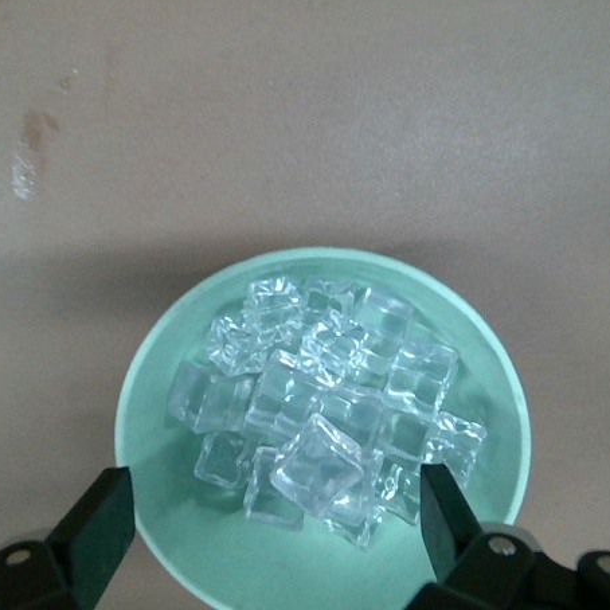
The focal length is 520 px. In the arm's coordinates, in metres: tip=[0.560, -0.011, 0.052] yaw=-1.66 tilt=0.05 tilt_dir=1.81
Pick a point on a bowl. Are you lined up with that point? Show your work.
Bowl: at (237, 562)
Where the gripper would land: (285, 434)
Offset right in the picture: about -0.018 m
Offset up in the picture: about -0.045 m
Picture right, in the arm's axes = (cos(yaw), sin(yaw)) = (cos(-1.66), sin(-1.66)) = (-0.089, -0.996)
Picture up, in the arm's axes = (-sin(yaw), cos(yaw)) = (0.996, -0.089)
Move = offset right * picture right + offset up * picture up = -0.018 * (-0.089, -0.996) + (-0.045) * (0.996, -0.089) = (-0.043, 0.022) m
New position = tip + move = (0.560, -0.011) + (-0.043, 0.022) = (0.517, 0.011) m
Length of the move = sqrt((-0.043)^2 + 0.022^2) = 0.048 m
Lined up (within 0.02 m)? 0.048 >= 0.02, so no
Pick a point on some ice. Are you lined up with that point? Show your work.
Ice: at (317, 462)
Where the gripper would land: (285, 434)
Offset right in the picture: about 0.012 m
Offset up in the picture: about -0.011 m
Picture right, in the arm's axes = (cos(yaw), sin(yaw)) = (cos(-1.66), sin(-1.66)) = (-0.089, -0.996)
Picture up, in the arm's axes = (-sin(yaw), cos(yaw)) = (0.996, -0.089)
Move = offset right * picture right + offset up * picture up = 0.012 * (-0.089, -0.996) + (-0.011) * (0.996, -0.089) = (-0.012, -0.011) m
New position = tip + move = (0.560, -0.011) + (-0.012, -0.011) = (0.548, -0.022) m
Length of the move = sqrt((-0.012)^2 + (-0.011)^2) = 0.016 m
Lined up (within 0.02 m)? 0.016 < 0.02, so yes
